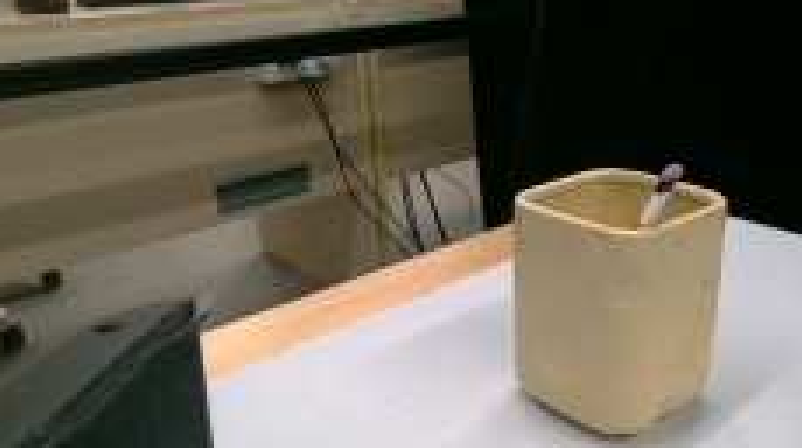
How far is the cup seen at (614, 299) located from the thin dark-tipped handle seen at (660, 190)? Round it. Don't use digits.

Two inches

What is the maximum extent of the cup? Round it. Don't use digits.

Five inches

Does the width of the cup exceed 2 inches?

Yes

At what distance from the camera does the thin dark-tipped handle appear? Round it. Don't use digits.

Twelve inches

